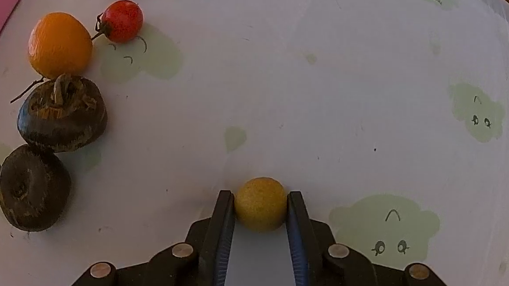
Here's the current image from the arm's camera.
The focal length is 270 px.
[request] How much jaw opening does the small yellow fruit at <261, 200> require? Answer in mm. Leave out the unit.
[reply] 22
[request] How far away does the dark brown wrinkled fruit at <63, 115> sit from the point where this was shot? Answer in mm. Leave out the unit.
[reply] 100
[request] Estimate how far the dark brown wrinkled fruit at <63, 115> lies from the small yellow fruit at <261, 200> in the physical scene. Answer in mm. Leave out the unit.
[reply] 98
